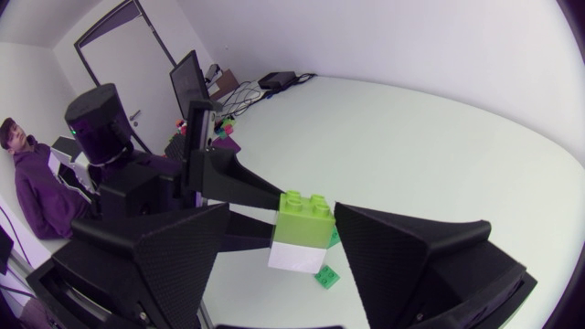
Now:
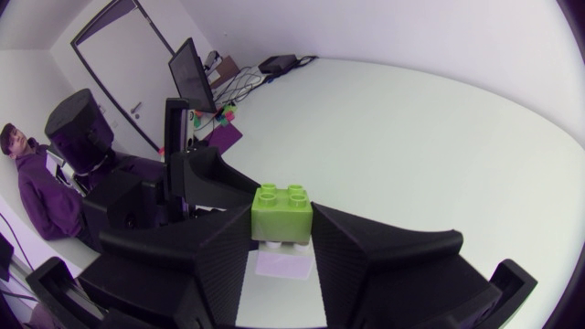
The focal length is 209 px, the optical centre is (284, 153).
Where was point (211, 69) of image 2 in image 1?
[211, 82]
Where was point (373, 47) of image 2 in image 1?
[371, 65]
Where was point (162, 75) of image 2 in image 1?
[162, 85]
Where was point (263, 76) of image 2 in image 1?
[263, 91]
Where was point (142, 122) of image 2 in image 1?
[140, 130]
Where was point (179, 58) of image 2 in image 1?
[181, 68]
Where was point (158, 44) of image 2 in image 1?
[160, 53]
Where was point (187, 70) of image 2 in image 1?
[188, 82]
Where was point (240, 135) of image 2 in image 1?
[239, 149]
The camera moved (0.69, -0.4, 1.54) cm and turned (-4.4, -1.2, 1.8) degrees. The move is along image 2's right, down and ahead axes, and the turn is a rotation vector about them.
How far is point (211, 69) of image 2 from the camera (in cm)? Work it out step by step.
Same point in image 1: (211, 82)
Lens distortion: too large to triangulate
Depth by eye ≈ 126.8 cm
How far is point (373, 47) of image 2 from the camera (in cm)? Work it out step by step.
Same point in image 1: (371, 65)
Lens distortion: too large to triangulate
Depth by eye ≈ 63.7 cm
